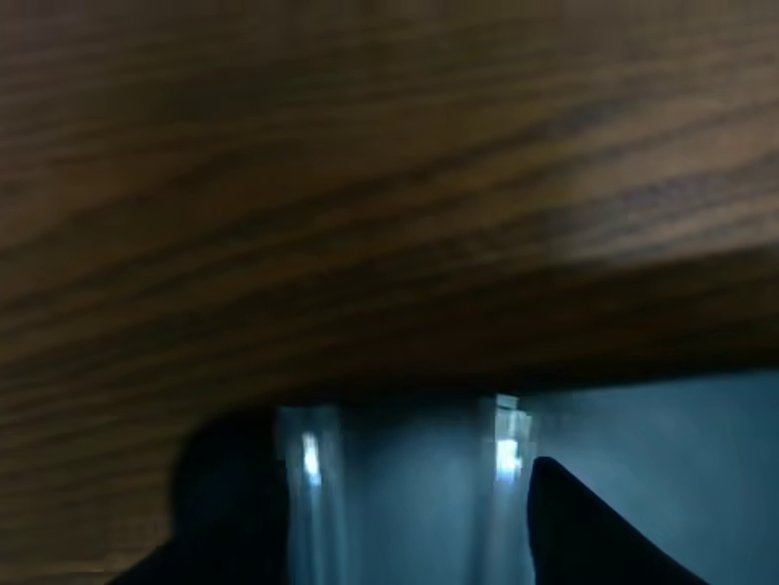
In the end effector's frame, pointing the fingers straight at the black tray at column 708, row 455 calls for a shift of 8.4 centimeters right and 3.3 centimeters down.
